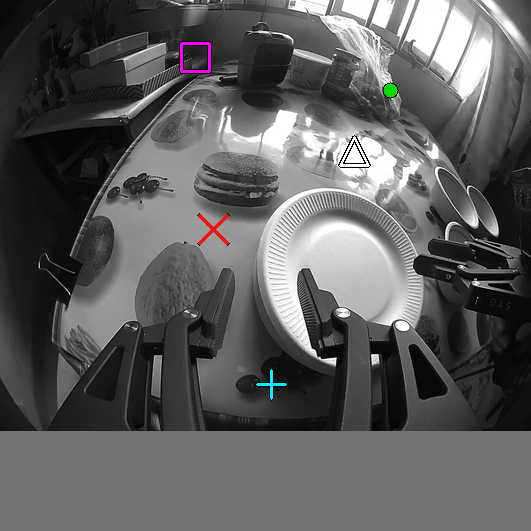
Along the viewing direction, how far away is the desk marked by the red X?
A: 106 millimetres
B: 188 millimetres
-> B: 188 millimetres
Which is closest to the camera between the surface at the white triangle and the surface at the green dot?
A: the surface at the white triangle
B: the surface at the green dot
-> A: the surface at the white triangle
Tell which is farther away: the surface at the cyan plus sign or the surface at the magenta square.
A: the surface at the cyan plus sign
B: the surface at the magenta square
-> B: the surface at the magenta square
